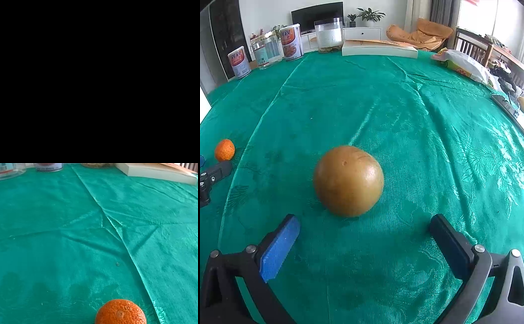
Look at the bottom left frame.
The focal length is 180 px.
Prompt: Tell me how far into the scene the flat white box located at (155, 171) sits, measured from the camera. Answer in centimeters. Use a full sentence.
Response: From the viewpoint of this photo, the flat white box located at (155, 171) is 39.7 centimeters away.

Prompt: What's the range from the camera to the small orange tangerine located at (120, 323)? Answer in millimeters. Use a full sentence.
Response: The z-distance from the camera to the small orange tangerine located at (120, 323) is 95 millimeters.

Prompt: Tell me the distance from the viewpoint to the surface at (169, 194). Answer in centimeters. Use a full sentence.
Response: The surface at (169, 194) sits 32.9 centimeters from the camera.

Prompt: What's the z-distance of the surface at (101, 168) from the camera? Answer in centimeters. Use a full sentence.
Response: The distance between the lens and the surface at (101, 168) is 42.0 centimeters.

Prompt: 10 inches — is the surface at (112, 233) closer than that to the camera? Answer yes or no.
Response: Yes.

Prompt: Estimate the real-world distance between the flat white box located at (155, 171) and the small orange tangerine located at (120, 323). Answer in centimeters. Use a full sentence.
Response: The direct distance between the flat white box located at (155, 171) and the small orange tangerine located at (120, 323) works out to 39.0 centimeters.

